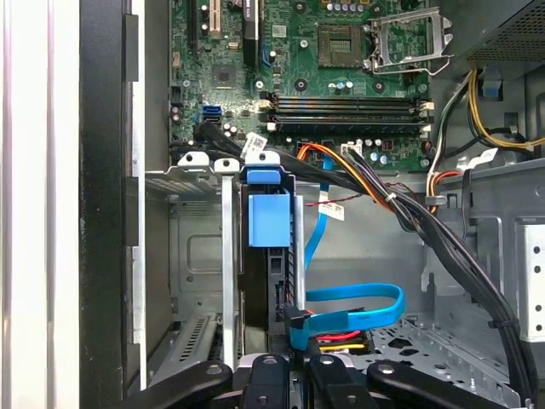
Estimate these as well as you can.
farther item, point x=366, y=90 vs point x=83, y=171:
point x=366, y=90
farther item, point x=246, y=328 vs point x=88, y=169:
point x=246, y=328
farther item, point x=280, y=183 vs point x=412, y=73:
point x=412, y=73
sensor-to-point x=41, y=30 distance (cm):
32.0
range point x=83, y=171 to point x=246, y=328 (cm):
10.7
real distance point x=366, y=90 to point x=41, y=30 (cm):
31.6
